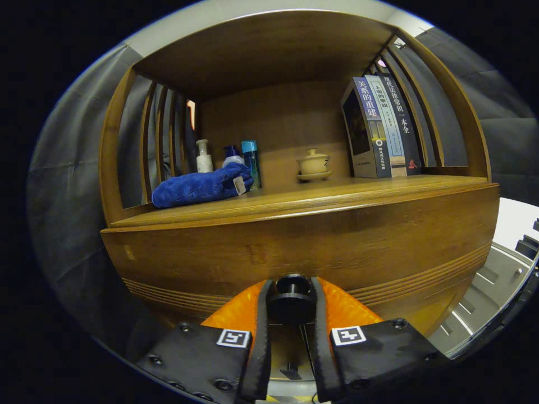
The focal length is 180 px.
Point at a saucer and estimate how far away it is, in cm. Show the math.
Position in the image: (307, 177)
Opposite edges: (298, 178), (330, 174)
Size in the image = sqrt((330 - 298)^2 + (178 - 174)^2) = 32 px
True size ≈ 7.7 cm
Depth = focal length * true size / size in the image = 180 * 7.7 / 32 = 43.3 cm
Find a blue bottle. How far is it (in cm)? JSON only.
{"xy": [248, 145], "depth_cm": 43.7}
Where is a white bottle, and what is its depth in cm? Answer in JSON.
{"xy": [203, 159], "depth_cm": 44.9}
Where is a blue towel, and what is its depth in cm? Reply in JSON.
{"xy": [198, 187], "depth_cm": 27.0}
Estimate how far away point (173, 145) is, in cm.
35.9
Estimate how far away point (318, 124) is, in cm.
47.8
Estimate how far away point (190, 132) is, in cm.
44.1
